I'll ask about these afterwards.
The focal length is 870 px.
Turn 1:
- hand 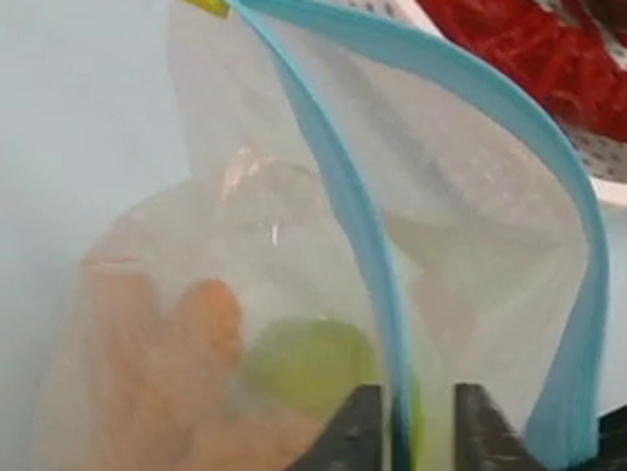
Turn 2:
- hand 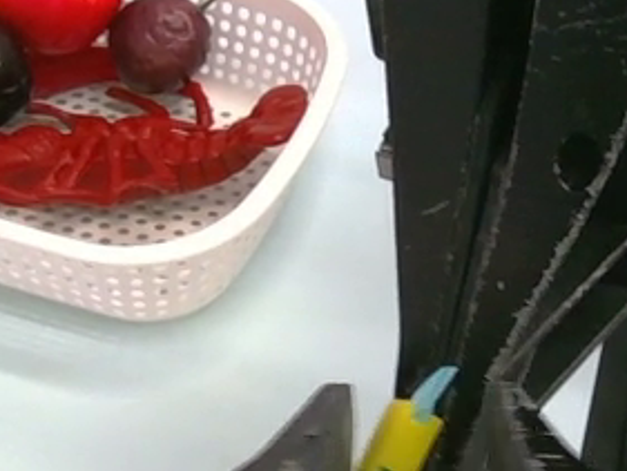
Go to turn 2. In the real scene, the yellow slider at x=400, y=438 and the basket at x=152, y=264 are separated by 284 millimetres, point to point.
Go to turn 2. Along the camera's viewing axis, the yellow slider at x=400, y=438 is 147 millimetres out.
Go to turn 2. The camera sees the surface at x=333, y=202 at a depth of 554 millimetres.
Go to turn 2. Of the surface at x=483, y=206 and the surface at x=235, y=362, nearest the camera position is the surface at x=483, y=206.
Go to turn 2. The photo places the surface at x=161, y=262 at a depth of 414 millimetres.
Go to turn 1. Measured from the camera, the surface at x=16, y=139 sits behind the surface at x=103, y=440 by 88 millimetres.
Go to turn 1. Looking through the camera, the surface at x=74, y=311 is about 372 millimetres away.
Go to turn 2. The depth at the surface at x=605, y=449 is 442 millimetres.
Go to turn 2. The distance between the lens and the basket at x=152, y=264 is 416 millimetres.
